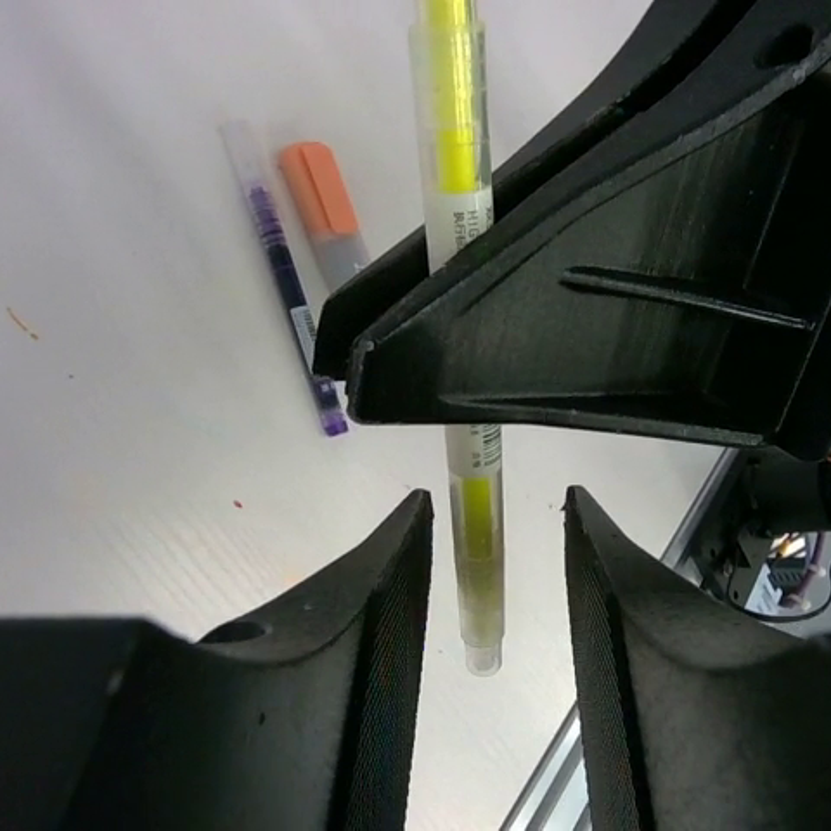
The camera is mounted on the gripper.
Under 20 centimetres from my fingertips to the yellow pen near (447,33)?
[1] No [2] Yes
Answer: [2]
